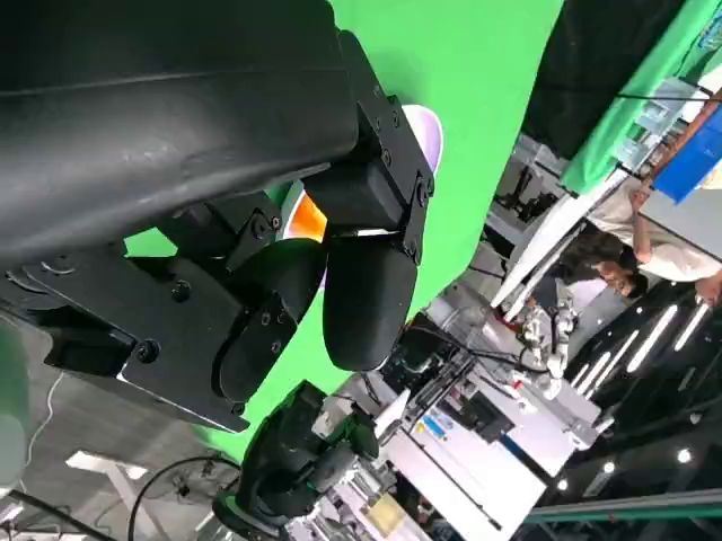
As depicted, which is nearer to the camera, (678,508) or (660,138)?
(660,138)

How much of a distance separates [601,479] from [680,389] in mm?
1152

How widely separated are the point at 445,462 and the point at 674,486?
6.836 ft

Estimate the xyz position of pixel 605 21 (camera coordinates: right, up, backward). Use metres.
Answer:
(0.415, 0.439, -0.766)

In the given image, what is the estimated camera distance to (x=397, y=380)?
3.190 meters

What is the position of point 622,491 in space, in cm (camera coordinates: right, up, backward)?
(234.7, -203.5, -404.4)

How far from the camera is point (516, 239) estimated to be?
1412 millimetres

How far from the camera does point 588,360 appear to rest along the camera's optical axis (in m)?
4.583

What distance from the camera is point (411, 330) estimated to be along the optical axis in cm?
304.0

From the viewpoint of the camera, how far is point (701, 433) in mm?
3711

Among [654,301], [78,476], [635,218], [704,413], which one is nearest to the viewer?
[78,476]

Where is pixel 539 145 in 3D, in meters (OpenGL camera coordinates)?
(0.403, 0.297, -1.035)

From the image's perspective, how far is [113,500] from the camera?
204.5cm

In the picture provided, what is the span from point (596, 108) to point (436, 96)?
621 millimetres

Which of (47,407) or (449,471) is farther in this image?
(449,471)

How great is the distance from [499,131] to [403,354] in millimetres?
2540

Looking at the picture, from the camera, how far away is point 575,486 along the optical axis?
4.399 meters

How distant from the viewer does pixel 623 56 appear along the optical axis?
0.782 meters

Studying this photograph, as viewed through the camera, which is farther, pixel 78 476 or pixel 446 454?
pixel 446 454

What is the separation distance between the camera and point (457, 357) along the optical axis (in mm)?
3087

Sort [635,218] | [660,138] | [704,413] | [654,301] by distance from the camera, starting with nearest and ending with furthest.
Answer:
1. [660,138]
2. [635,218]
3. [704,413]
4. [654,301]

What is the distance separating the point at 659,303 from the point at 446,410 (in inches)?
106.15

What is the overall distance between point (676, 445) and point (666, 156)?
398.1 cm
